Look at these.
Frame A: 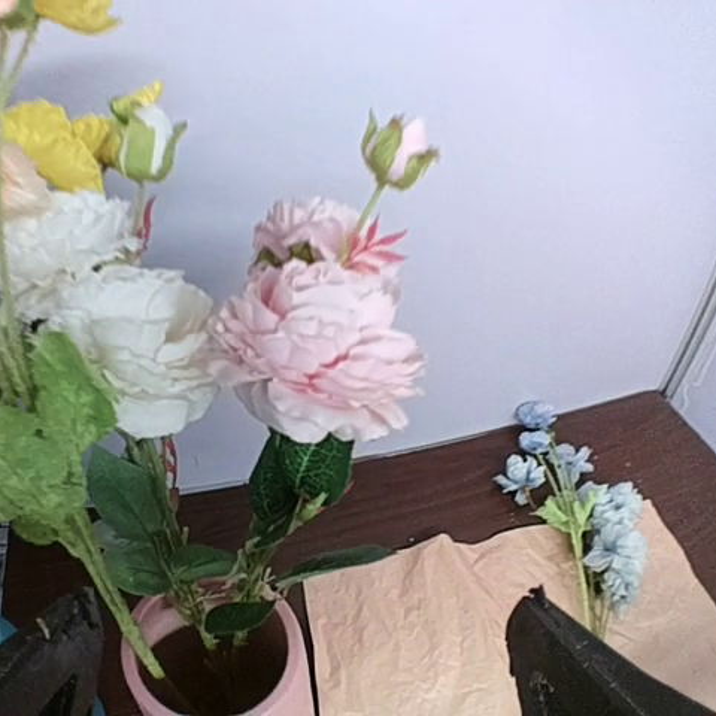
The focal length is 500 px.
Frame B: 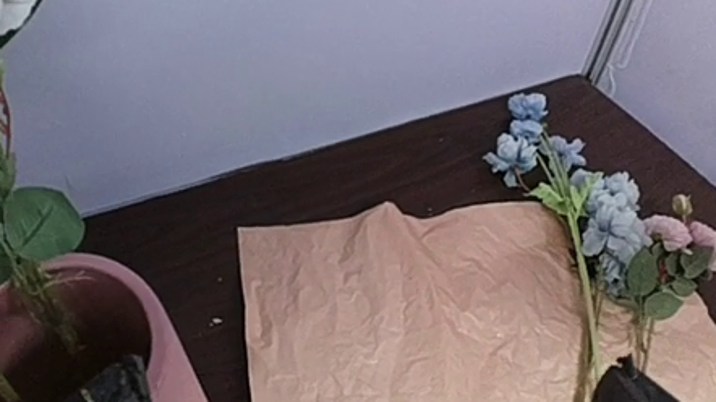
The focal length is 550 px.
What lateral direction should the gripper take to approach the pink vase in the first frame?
left
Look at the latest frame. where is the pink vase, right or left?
left
